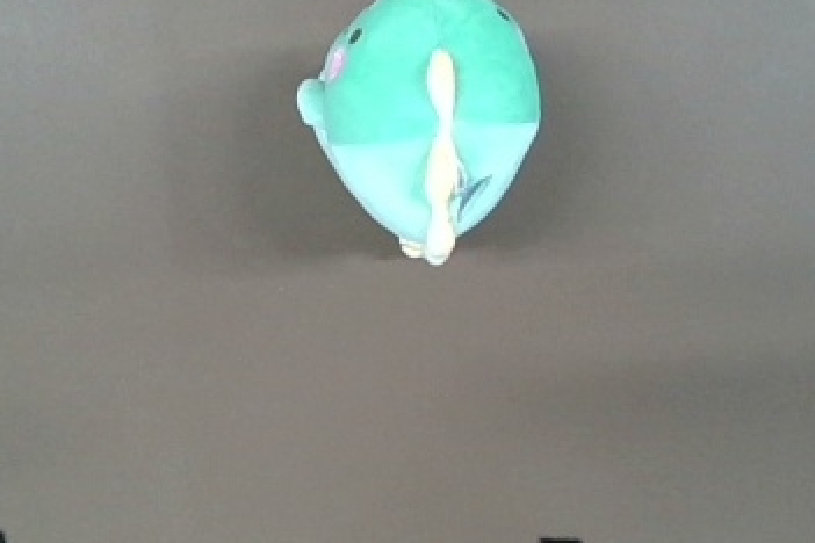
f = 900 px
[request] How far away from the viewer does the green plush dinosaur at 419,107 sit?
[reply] about 15.6 in
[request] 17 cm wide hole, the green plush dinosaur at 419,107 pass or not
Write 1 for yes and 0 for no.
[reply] 1
